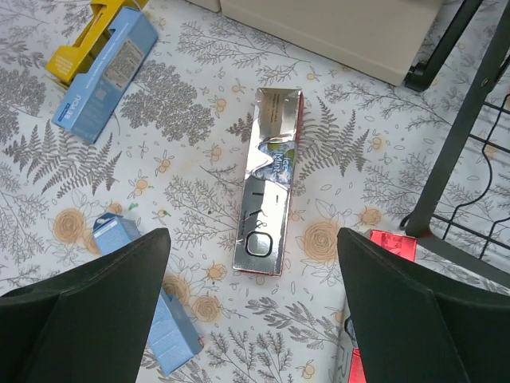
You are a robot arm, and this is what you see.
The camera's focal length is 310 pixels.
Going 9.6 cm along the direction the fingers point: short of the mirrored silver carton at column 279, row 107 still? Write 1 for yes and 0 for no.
1
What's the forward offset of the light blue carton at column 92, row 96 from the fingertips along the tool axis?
22.5 cm ahead.
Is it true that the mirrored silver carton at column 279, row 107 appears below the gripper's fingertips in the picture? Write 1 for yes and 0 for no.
0.
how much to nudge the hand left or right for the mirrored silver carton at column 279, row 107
2.5 cm to the right.
